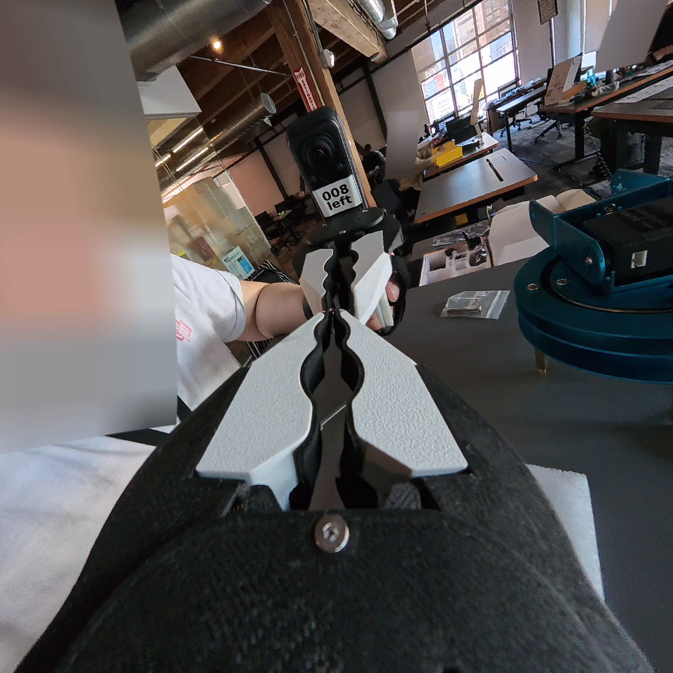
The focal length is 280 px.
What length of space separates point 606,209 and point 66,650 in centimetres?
27.5

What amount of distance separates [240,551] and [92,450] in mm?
316

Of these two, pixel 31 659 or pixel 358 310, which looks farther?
pixel 358 310

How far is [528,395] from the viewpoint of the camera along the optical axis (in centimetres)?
20.5

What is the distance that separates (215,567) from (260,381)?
1.97 inches

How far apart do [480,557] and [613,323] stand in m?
0.145

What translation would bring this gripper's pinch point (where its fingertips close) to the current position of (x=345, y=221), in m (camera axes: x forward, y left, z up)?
(0.104, -0.010, 0.092)

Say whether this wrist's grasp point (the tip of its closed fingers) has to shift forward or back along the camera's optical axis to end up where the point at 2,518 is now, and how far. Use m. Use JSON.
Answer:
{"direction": "forward", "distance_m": 0.046}

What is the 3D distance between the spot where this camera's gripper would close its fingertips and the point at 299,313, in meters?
0.303

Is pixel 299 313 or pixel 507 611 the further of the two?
pixel 299 313

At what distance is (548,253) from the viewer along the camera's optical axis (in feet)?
0.654

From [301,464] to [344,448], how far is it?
17.8cm

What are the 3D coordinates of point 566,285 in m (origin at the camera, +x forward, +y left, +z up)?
(0.167, -0.136, 0.030)

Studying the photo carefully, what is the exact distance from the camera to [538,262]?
198 millimetres

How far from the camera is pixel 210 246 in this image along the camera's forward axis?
309.4cm

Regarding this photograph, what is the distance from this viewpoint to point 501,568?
46 mm

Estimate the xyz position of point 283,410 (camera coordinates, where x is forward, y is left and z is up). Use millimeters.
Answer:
(79, 15, -21)

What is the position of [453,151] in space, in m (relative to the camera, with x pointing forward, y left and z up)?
(3.004, -1.244, 1.963)

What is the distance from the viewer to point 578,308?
0.491 ft

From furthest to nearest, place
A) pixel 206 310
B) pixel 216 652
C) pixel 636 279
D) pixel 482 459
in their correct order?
pixel 206 310 → pixel 636 279 → pixel 482 459 → pixel 216 652

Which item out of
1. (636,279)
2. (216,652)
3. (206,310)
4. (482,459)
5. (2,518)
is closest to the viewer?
(216,652)

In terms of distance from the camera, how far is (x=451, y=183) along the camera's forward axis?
2.438 meters

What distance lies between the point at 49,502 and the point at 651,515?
0.387 m

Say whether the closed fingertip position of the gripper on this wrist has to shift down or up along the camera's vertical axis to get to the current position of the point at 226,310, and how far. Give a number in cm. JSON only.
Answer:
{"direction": "up", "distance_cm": 3.1}

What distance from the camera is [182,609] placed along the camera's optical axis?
42 mm

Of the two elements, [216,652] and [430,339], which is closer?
[216,652]

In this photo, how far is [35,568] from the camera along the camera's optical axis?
0.203 m
